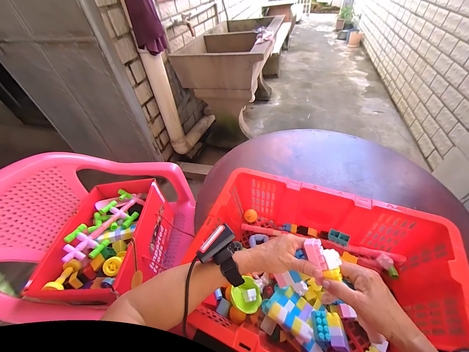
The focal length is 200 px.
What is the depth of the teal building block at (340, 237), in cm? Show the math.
Endpoints: (328, 233), (348, 241)
Real size: about 5.7 cm
Size in pixels = sqrt((348 - 328)^2 + (241 - 233)^2) = 22 px
Distance from the camera = focal length * real size / size in pixels = 200 * 5.7 / 22 = 51.8 cm
